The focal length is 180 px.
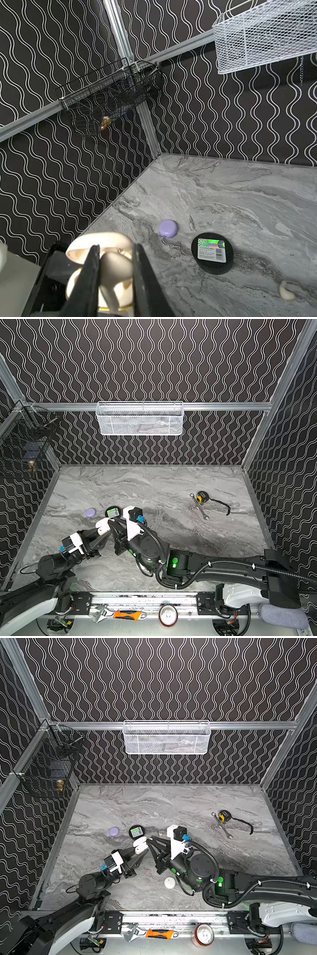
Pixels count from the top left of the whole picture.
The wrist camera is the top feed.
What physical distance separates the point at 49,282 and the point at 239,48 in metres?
0.531

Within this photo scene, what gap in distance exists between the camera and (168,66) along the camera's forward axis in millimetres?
689

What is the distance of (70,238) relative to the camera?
1.959ft

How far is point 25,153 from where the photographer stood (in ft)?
1.477

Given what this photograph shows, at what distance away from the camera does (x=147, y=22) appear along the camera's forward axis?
2.098 ft

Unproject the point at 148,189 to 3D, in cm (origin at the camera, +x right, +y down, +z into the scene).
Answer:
(-4.4, 11.1, 68.7)

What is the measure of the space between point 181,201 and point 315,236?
0.284 m

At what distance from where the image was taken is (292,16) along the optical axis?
400mm

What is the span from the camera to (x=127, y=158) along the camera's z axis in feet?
2.623

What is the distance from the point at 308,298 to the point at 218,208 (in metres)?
0.218

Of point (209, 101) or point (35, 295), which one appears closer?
point (35, 295)

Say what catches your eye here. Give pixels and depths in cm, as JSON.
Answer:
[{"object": "round black tin", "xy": [212, 254], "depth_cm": 41.8}, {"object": "grey table", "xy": [282, 214], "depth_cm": 49.7}]

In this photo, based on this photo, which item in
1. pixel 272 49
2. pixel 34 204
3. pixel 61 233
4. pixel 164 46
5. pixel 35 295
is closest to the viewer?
pixel 35 295

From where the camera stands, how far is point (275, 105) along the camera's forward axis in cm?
60.2

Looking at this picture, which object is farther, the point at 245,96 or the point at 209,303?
the point at 245,96

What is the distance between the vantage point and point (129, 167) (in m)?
0.815

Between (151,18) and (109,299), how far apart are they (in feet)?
2.486

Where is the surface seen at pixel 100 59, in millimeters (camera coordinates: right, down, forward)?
(-222, -354, 640)
